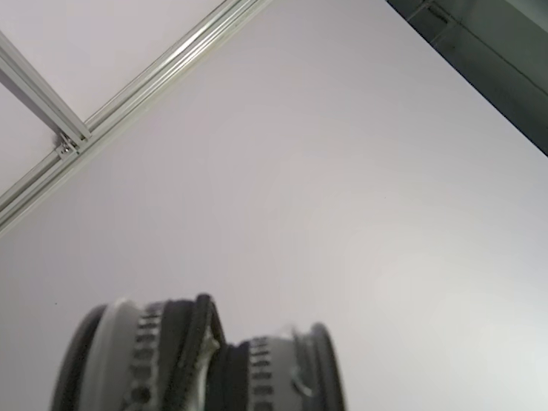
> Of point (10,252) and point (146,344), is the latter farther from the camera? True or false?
False.
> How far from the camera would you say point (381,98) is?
Approximately 87.9 cm.
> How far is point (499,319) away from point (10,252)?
Approximately 78.2 cm.
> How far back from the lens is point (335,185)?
Approximately 83.6 cm.
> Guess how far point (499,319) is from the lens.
Approximately 76.9 cm.
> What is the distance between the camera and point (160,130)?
Approximately 87.5 cm.
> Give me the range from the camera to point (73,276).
Approximately 79.9 cm.
